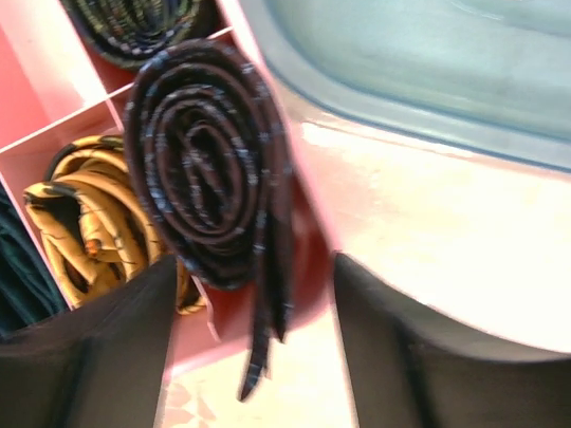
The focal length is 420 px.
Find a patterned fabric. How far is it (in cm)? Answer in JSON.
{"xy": [208, 153], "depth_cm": 16.7}
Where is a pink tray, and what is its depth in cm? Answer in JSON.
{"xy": [8, 87], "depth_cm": 21.5}
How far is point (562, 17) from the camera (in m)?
0.22
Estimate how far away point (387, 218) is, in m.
0.25
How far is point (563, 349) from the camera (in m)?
0.26
